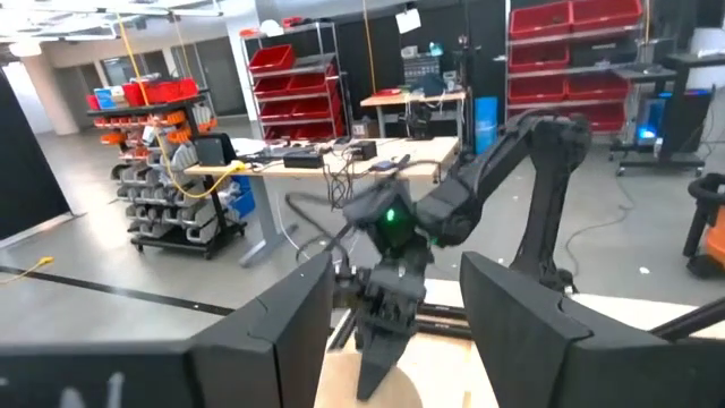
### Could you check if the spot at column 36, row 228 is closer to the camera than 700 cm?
yes

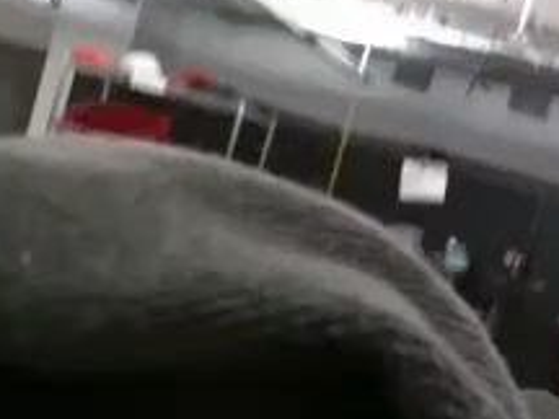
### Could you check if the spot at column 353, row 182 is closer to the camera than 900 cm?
yes

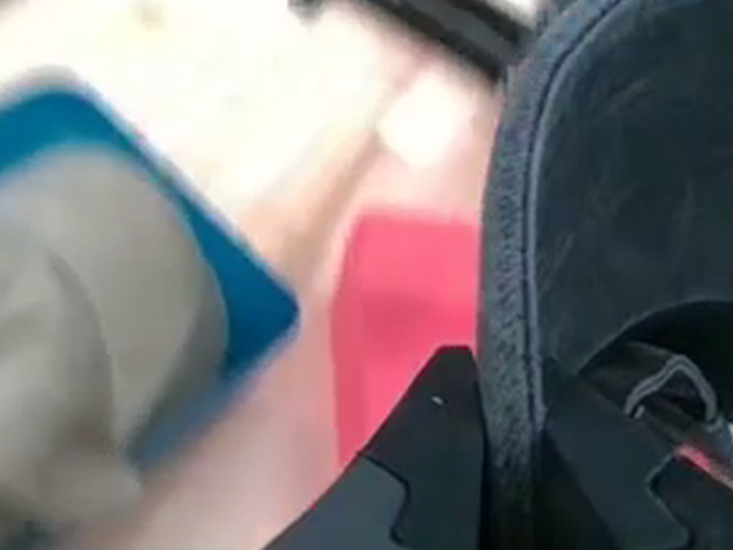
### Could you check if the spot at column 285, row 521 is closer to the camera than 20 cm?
no

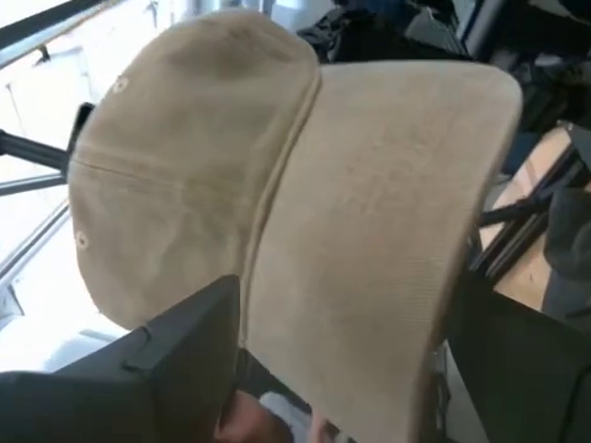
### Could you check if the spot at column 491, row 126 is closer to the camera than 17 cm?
yes

